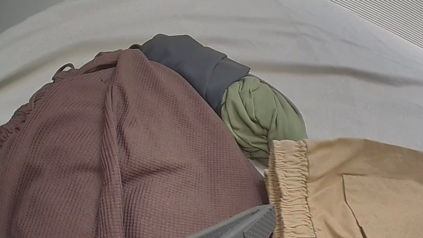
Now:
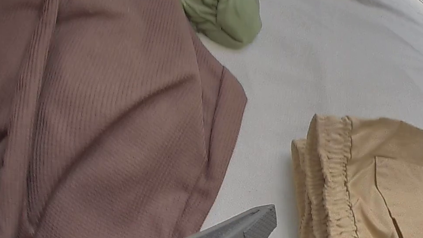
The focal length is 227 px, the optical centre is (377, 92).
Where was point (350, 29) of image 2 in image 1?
[387, 118]
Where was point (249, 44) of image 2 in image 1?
hidden
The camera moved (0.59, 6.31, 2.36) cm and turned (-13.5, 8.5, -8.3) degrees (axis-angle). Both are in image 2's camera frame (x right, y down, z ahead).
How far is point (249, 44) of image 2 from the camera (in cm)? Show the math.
Same point in image 1: hidden, so can't triangulate
Estimated depth ≈ 24.1 cm
